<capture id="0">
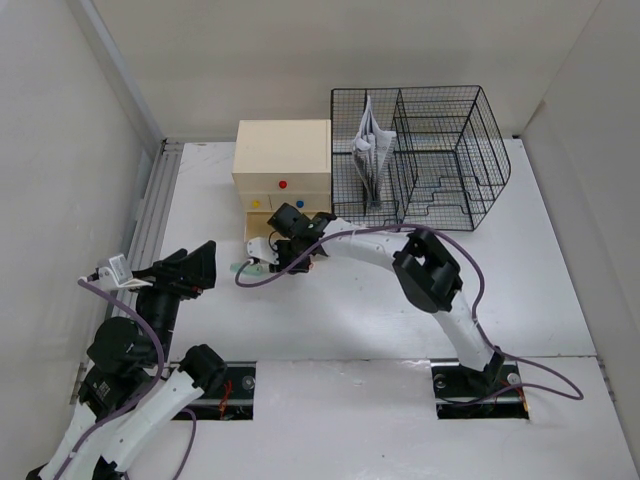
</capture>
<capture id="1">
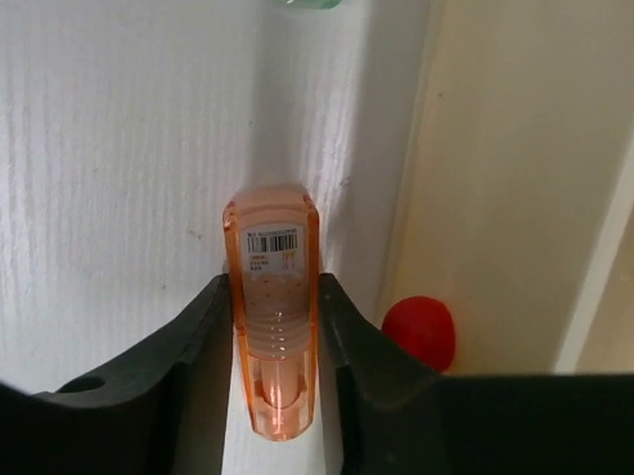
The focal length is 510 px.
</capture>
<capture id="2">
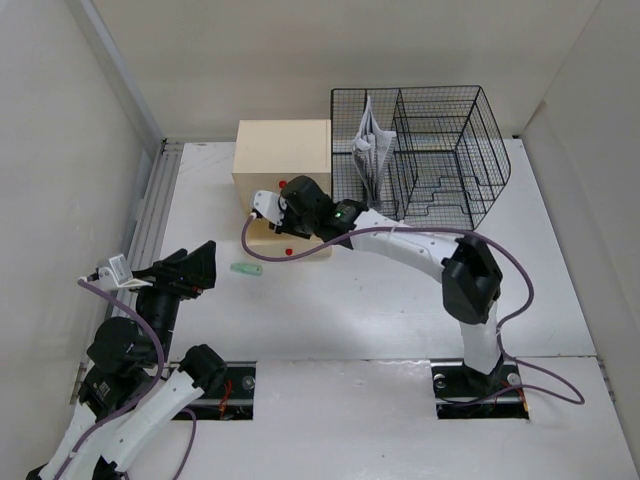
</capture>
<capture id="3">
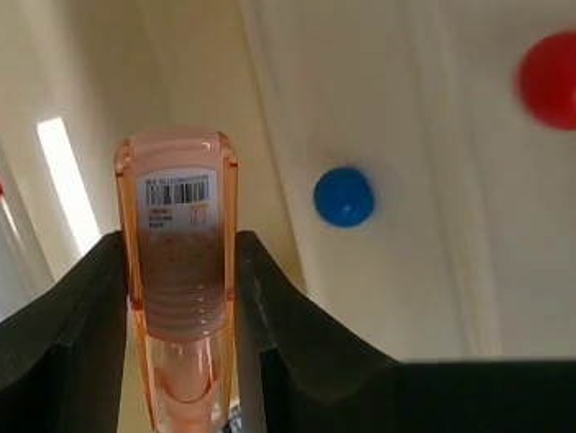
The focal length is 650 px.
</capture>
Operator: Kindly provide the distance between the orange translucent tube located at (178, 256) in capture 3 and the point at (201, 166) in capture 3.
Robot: 2 centimetres
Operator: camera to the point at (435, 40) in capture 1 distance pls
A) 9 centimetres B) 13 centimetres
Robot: B) 13 centimetres
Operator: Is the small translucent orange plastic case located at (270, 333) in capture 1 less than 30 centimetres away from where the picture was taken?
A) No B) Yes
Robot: B) Yes
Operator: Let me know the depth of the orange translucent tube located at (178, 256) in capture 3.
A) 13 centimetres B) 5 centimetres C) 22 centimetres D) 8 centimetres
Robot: A) 13 centimetres
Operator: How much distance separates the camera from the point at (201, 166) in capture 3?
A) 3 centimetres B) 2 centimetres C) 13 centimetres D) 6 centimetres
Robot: C) 13 centimetres
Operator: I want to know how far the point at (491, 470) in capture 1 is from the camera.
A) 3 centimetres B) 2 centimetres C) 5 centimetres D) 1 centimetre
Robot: A) 3 centimetres
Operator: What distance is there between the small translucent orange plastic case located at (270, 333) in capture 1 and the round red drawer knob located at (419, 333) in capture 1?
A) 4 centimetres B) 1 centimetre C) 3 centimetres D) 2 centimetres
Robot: A) 4 centimetres
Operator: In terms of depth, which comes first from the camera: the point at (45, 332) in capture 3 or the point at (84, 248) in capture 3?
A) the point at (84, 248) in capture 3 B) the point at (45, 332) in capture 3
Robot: B) the point at (45, 332) in capture 3
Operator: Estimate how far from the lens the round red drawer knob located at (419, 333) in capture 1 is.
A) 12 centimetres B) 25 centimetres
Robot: A) 12 centimetres
